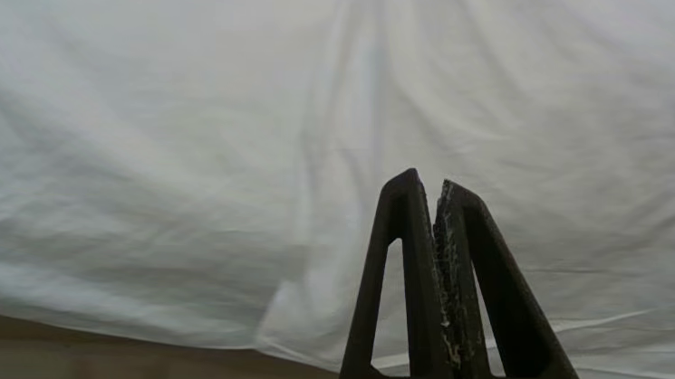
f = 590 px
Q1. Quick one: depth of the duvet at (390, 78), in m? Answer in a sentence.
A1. The camera sees the duvet at (390, 78) at a depth of 0.333 metres.

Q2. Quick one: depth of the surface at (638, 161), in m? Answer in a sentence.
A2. The camera sees the surface at (638, 161) at a depth of 0.302 metres.

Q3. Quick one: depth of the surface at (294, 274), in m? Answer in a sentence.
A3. The camera sees the surface at (294, 274) at a depth of 0.375 metres.

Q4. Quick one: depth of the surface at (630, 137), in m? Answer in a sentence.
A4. The camera sees the surface at (630, 137) at a depth of 0.300 metres.

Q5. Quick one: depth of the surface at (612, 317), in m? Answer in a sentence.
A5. The camera sees the surface at (612, 317) at a depth of 0.355 metres.

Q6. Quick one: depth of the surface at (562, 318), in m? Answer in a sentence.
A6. The camera sees the surface at (562, 318) at a depth of 0.360 metres.

